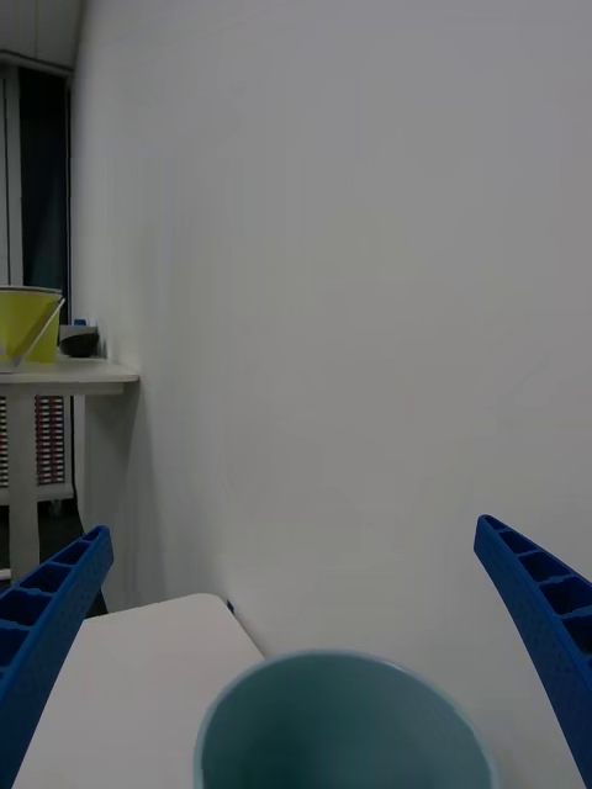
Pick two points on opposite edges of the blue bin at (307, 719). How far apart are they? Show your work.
Actual size ≈ 15.8 cm
Edges: (204, 720), (466, 720)
Size in the image = 466 − 204 = 262 px
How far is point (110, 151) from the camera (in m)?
1.764
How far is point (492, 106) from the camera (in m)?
0.352
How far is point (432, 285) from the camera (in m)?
0.407
